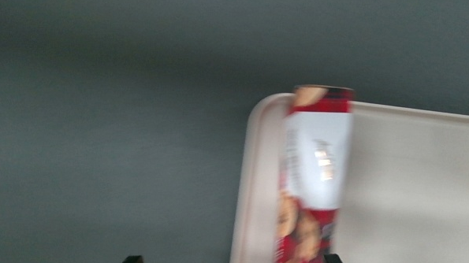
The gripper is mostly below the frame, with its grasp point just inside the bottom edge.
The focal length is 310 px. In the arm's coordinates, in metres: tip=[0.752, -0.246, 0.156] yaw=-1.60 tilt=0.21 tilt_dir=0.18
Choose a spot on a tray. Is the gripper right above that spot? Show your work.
Tray: pixel (418, 235)
Where the gripper would land: (247, 216)
Gap right in the image: about 0.170 m
Gap up in the image: about -0.019 m
Image right, in the arm's axes = (cos(yaw), sin(yaw)) = (cos(-1.60), sin(-1.60)) = (-0.029, -1.000)
Image up, in the arm's axes = (-sin(yaw), cos(yaw)) = (1.000, -0.029)
Move = gap right * image right + gap up * image up = 0.170 * (-0.029, -1.000) + (-0.019) * (1.000, -0.029) = (-0.024, -0.169) m
New position = tip + move = (0.752, -0.246) + (-0.024, -0.169) = (0.728, -0.415) m
Length of the move = sqrt((-0.024)^2 + (-0.169)^2) = 0.171 m
Lined up (within 0.02 m)? 0.171 >= 0.02, so no
